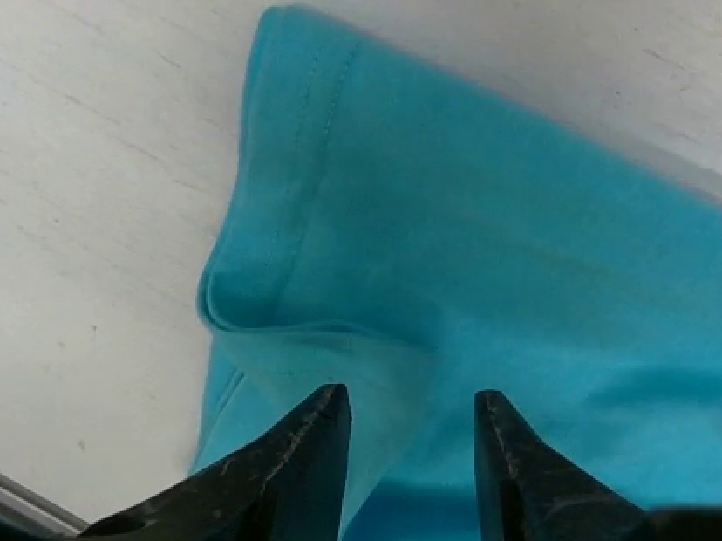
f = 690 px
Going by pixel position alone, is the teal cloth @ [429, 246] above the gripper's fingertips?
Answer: Yes.
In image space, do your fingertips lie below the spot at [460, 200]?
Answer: Yes.
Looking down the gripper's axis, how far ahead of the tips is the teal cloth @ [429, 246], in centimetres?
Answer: About 3.8 centimetres, forward only.
